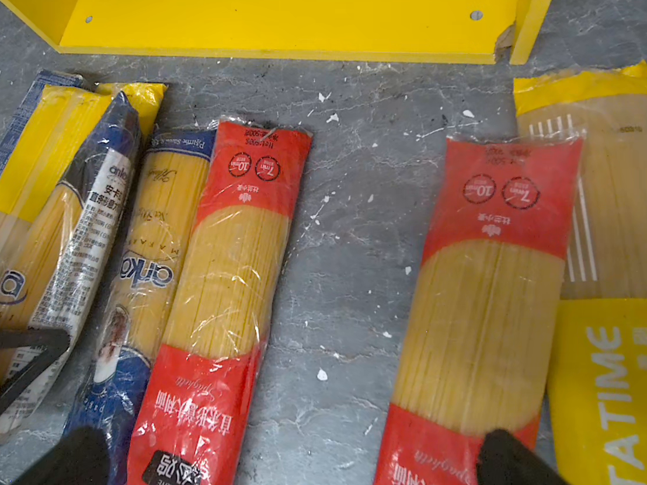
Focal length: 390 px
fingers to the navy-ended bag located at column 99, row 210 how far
284 millimeters.

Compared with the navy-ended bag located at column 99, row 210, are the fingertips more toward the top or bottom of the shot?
Bottom.

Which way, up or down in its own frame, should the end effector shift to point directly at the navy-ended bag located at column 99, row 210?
Down.

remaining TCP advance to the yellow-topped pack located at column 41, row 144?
293 millimeters.

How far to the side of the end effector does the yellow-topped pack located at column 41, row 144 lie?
Left 226 millimeters.

